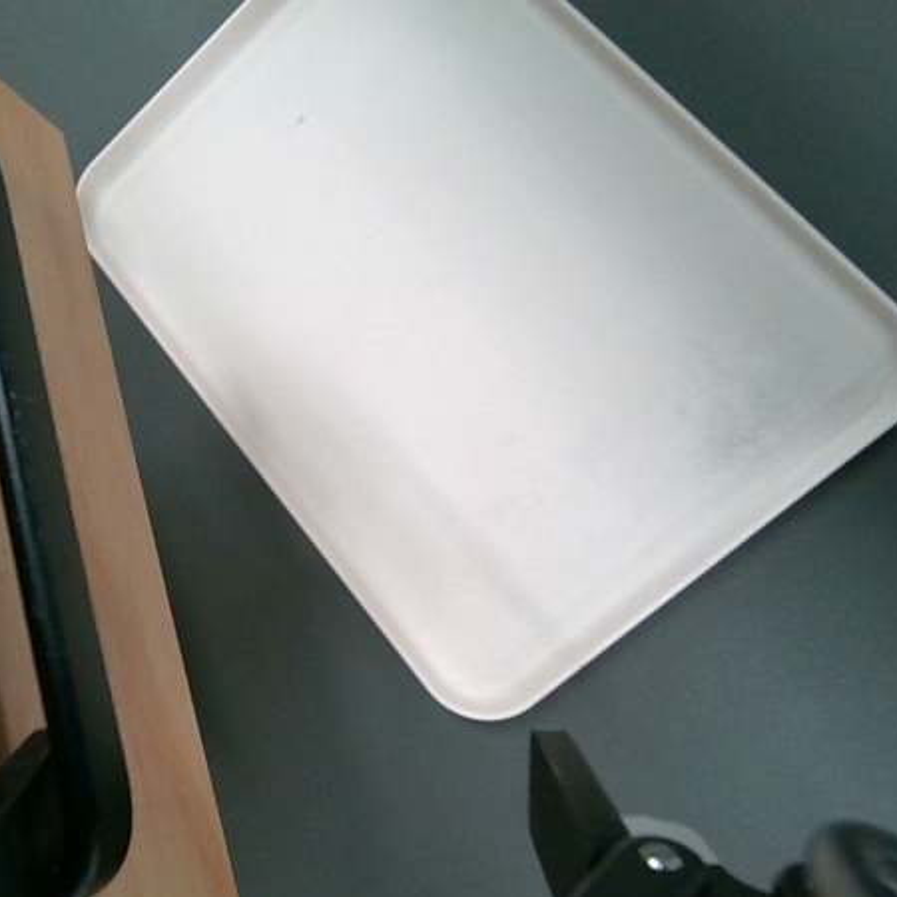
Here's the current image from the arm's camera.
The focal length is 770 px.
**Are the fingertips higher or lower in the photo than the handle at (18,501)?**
Lower

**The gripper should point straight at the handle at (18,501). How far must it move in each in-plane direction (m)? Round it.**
Left: 0.05 meters, up: 0.05 meters

